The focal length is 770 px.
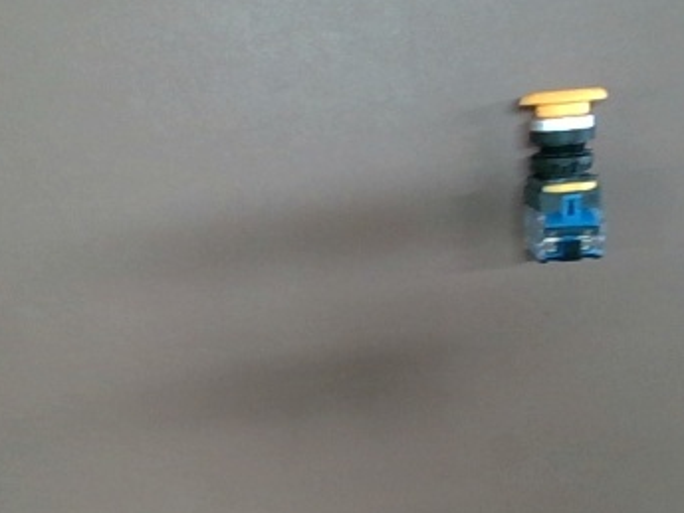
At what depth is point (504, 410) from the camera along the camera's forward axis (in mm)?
427

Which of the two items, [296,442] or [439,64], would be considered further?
[296,442]

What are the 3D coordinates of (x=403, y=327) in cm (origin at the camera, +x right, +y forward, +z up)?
(3.3, 41.9, -4.0)

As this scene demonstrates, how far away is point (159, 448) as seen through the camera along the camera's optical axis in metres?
0.435

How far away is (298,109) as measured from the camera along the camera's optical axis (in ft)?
1.306

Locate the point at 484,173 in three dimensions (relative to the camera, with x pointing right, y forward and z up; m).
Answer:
(0.072, 0.403, 0.041)

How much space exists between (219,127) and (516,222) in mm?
161

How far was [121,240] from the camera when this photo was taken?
0.412 meters

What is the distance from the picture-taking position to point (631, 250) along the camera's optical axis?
409mm

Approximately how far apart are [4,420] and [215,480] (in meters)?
0.129

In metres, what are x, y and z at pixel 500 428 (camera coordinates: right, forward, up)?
(0.089, 0.429, -0.097)

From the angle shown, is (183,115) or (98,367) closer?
(183,115)

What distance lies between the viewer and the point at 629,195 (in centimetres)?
40.4

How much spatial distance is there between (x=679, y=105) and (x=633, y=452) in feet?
0.613

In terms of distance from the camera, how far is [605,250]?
0.410 metres

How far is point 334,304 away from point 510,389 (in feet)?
0.356

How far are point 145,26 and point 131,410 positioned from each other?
0.685ft

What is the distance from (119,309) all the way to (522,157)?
229 millimetres

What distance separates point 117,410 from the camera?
43.0 centimetres

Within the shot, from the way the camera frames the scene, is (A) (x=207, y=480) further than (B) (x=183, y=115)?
Yes

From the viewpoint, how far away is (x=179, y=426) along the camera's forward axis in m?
0.432
